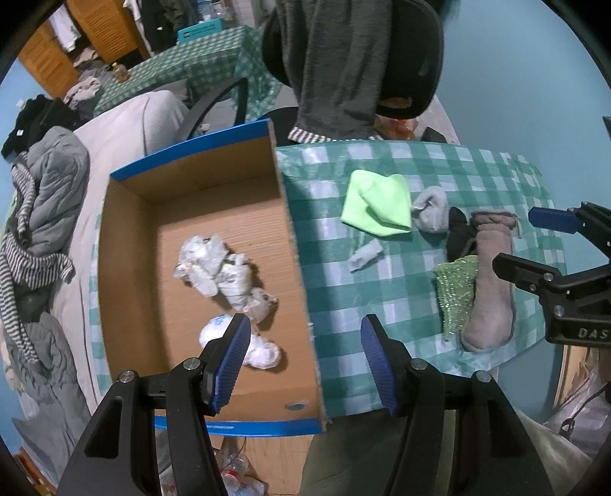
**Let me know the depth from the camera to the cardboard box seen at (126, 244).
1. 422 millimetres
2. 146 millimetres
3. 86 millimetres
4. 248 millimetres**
4

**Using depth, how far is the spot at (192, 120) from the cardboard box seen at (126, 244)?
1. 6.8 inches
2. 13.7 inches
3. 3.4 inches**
2

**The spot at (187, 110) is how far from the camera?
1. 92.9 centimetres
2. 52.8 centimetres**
1

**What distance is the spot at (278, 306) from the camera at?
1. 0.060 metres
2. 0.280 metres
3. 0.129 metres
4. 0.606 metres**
2

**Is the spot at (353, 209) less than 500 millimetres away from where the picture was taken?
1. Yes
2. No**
1

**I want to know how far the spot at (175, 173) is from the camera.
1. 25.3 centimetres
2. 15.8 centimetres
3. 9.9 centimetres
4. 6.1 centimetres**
1

